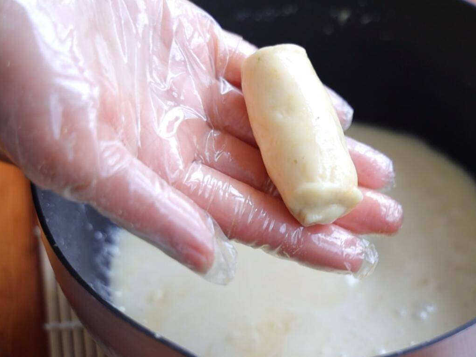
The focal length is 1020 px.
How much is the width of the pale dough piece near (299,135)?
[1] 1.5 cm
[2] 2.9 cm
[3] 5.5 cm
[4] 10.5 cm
[2]
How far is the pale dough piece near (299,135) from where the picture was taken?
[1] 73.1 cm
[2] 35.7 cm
[2]
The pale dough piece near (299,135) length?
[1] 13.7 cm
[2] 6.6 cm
[2]
